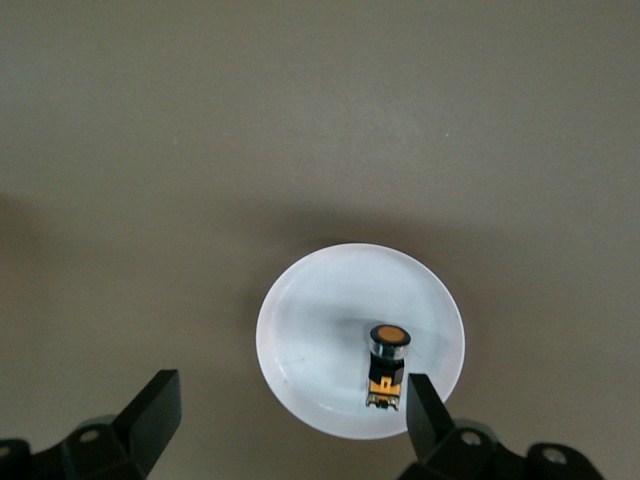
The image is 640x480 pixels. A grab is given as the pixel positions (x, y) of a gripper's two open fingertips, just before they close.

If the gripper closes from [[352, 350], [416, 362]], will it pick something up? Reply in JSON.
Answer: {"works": true}

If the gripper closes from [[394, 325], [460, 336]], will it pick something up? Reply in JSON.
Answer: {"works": false, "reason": "finger_hits_object"}

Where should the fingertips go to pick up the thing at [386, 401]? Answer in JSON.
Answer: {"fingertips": [[357, 357], [412, 365]]}

